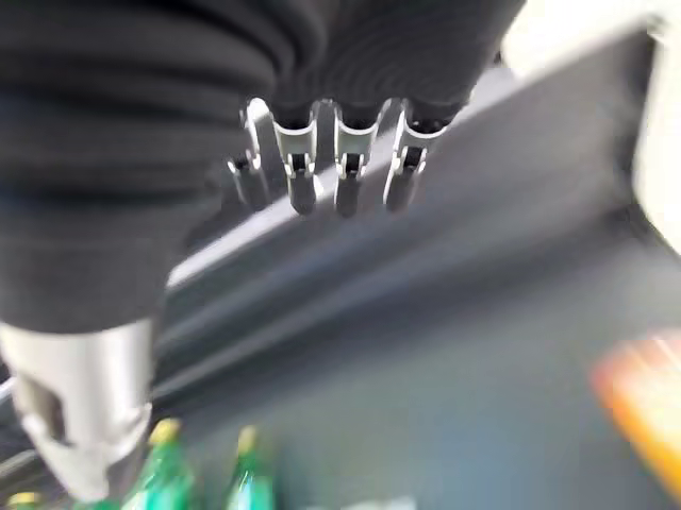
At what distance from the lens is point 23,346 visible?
0.066 m

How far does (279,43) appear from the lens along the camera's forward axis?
57mm

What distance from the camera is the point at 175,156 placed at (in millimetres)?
56

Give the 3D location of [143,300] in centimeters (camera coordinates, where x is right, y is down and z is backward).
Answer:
(-3.8, 0.6, -7.1)

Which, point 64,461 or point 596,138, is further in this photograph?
point 596,138

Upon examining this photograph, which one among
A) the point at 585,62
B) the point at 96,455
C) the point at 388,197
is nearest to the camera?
the point at 96,455

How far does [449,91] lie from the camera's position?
8.4 cm

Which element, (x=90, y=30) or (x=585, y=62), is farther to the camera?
(x=585, y=62)

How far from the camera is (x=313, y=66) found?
0.235 feet

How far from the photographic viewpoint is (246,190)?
0.199 metres

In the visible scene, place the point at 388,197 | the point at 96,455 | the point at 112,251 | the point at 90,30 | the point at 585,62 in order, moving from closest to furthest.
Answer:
the point at 90,30 < the point at 112,251 < the point at 96,455 < the point at 388,197 < the point at 585,62

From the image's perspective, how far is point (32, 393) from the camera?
0.073 metres

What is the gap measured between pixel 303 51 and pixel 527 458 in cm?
47.1

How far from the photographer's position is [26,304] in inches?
2.40

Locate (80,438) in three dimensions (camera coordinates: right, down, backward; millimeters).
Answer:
(-60, 41, -82)

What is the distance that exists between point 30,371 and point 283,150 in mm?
126

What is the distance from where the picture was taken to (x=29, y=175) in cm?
4.9

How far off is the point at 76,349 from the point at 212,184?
0.044 meters

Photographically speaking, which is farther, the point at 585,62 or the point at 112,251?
the point at 585,62

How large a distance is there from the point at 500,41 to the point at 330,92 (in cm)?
3.9

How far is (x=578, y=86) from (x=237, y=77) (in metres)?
0.404

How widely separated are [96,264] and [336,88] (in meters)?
0.064

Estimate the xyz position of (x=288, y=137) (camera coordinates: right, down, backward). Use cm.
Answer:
(-1.5, -5.8, -14.7)
